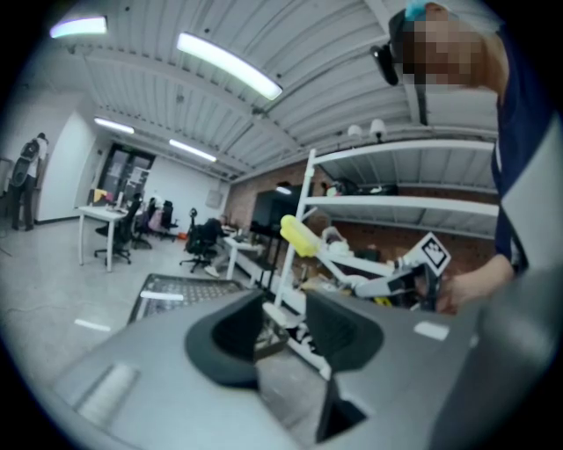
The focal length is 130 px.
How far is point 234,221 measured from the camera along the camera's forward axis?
12.532 ft

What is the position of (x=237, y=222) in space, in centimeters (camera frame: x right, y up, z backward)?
(-129.4, 6.9, -365.6)

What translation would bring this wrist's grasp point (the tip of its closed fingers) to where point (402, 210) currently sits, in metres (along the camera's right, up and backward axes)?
(0.828, 0.157, -0.626)

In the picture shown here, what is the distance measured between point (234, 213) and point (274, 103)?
10.287ft

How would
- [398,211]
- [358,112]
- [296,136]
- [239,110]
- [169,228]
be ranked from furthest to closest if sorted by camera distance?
[169,228] → [296,136] → [239,110] → [358,112] → [398,211]

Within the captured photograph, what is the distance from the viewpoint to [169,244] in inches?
114.44

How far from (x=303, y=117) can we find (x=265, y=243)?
2200mm

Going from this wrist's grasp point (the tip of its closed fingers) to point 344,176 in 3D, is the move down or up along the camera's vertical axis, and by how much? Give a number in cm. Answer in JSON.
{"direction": "up", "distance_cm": 58.6}

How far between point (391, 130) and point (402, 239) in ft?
4.530

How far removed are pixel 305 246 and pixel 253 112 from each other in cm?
187.2

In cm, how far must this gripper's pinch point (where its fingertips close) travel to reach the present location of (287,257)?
107.2

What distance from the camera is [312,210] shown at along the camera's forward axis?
50.71 inches

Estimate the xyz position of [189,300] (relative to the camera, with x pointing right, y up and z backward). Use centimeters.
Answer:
(-46.0, -37.2, -52.5)

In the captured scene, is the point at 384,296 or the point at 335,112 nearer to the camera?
the point at 384,296

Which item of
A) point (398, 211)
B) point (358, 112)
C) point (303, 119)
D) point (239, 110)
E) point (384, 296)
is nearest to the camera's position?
point (384, 296)

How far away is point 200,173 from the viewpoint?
4185 millimetres

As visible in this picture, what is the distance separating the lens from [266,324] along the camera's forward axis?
535mm

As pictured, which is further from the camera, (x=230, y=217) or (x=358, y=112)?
(x=230, y=217)

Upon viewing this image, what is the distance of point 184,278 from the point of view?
68.3 cm

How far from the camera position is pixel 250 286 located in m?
2.141

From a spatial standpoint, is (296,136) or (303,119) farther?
(296,136)

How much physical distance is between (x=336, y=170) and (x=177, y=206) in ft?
15.830

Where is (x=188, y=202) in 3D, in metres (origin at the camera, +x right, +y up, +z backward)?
(-3.278, 0.794, -4.036)

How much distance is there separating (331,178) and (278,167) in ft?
5.282

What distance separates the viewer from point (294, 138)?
220.9cm

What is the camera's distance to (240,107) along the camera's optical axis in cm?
148.6

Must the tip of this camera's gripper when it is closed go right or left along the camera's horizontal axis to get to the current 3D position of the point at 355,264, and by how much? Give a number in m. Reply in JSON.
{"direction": "right", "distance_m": 0.447}
